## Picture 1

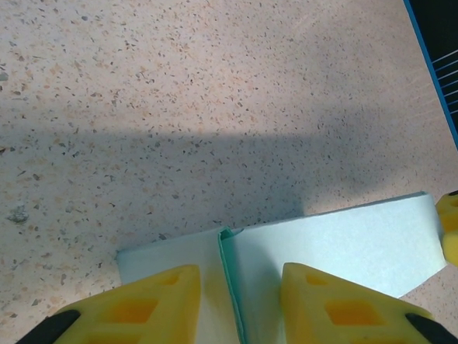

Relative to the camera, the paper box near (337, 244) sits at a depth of 0.113 metres.
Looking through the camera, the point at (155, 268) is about 0.126 metres away.
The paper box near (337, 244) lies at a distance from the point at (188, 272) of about 0.060 metres.
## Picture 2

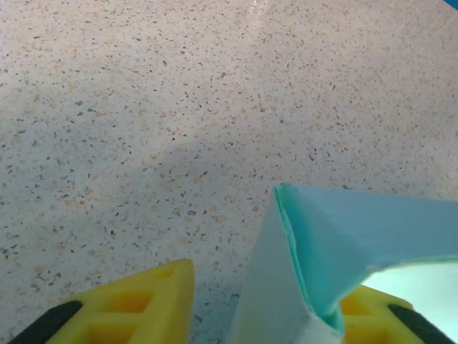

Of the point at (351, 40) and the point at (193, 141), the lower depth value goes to the point at (193, 141).
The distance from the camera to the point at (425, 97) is 0.277 metres.
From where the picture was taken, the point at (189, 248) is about 0.156 metres away.
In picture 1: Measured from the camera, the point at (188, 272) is 0.083 metres away.
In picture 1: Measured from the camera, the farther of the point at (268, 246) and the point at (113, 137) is the point at (113, 137).
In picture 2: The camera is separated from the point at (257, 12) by 0.281 metres.
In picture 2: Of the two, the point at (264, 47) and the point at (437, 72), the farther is the point at (437, 72).
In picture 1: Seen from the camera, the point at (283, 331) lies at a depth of 0.088 metres.
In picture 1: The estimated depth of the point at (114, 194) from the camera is 0.172 metres.
